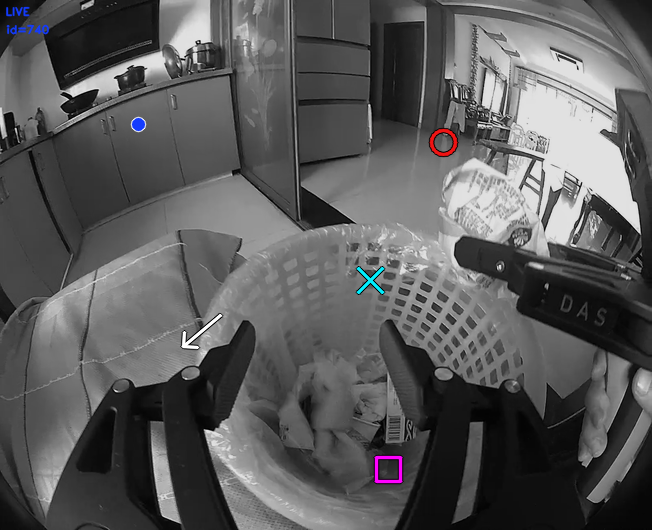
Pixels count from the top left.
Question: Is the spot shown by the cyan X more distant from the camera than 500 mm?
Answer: no

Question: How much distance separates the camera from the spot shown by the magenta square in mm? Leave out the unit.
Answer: 207

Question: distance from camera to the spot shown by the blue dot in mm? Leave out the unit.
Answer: 1073

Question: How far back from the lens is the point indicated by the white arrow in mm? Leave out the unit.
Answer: 201

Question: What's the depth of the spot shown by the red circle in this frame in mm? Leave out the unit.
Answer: 2971

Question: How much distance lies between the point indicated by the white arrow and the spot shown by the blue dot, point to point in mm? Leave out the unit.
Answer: 1599

